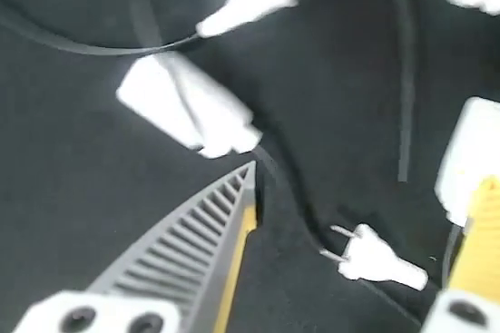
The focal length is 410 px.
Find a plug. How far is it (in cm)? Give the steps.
Pixel: (367, 259)
Edges: (360, 278), (388, 244)
Size in the image = √((388 - 360)² + (278 - 244)²) = 44 px
Real size ≈ 2.1 cm
Depth = focal length · real size / size in the image = 410 · 2.1 / 44 = 19.6 cm
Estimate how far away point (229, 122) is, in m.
0.168
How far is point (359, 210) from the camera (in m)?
0.198
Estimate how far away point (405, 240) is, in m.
0.200
